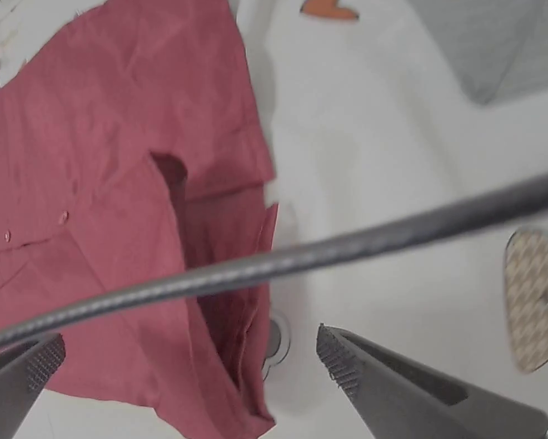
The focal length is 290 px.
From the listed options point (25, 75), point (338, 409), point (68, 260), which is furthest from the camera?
point (25, 75)

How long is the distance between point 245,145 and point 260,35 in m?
0.08

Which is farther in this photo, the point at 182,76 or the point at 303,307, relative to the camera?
the point at 182,76

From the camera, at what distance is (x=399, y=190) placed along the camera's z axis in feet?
0.43

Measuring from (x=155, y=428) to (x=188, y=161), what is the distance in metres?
0.16

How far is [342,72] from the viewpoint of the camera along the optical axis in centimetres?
14.8

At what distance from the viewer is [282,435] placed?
12.6cm

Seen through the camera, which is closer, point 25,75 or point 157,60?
point 157,60

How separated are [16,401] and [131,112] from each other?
0.19m

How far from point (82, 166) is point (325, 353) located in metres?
0.21

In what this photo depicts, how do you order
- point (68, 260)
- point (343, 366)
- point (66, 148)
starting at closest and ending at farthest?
point (343, 366) < point (68, 260) < point (66, 148)

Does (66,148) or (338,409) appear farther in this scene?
(66,148)

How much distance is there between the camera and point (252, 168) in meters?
0.15

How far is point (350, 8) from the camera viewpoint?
0.497ft

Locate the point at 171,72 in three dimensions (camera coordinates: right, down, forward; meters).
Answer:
(-0.064, -0.098, 0.169)

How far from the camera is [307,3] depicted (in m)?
0.16

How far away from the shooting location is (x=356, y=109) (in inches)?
5.62

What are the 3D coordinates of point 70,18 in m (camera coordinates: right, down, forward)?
(-0.252, -0.267, 0.260)

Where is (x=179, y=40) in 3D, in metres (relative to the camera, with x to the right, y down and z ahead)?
(-0.060, -0.124, 0.170)

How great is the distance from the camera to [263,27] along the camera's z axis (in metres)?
0.17

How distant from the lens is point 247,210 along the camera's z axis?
14.6cm

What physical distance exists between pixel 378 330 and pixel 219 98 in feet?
0.46

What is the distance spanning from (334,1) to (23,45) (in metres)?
0.50
